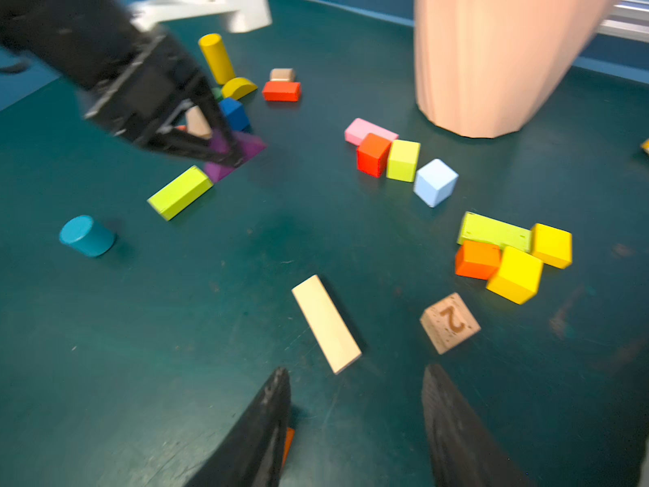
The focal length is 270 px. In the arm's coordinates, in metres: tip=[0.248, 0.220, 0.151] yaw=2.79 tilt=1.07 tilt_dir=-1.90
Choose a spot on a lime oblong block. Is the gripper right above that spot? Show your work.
Lime oblong block: at (180, 191)
Where the gripper would land: (361, 409)
Gap right in the image ≈ -0.205 m
Gap up in the image ≈ 0.198 m
Image right, in the arm's axes = (cos(yaw), sin(yaw)) = (cos(2.79), sin(2.79)) = (-0.939, 0.344)
Image up, in the arm's axes = (-sin(yaw), cos(yaw)) = (-0.344, -0.939)
Move = gap right × image right + gap up × image up = -0.205 × (-0.939, 0.344) + 0.198 × (-0.344, -0.939) = (0.124, -0.256) m
Goal = tip + move = (0.248, 0.220) + (0.124, -0.256) = (0.372, -0.036) m
Distance to move = √(0.124² + (-0.256)²) = 0.284 m
Lined up (within 0.02 m)? 0.284 ≥ 0.02, so no
